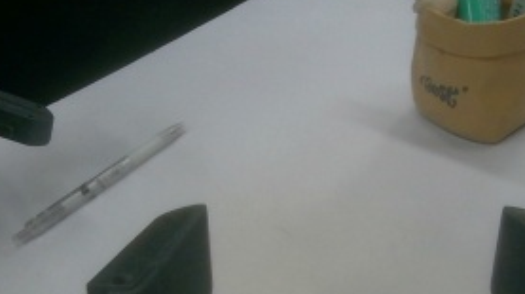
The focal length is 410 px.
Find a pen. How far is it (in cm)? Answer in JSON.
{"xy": [95, 184], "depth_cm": 30.9}
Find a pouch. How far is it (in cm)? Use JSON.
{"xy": [486, 78], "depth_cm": 22.1}
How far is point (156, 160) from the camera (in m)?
0.33
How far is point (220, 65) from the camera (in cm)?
42.5
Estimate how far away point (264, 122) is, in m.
0.33
